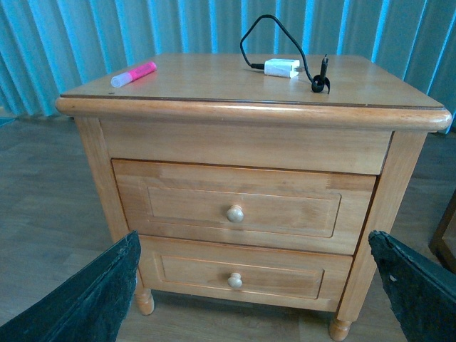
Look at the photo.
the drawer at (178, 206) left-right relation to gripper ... Left.
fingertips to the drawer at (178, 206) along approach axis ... 282 millimetres.
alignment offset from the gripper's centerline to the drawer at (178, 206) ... Left 87 millimetres, down 196 millimetres.
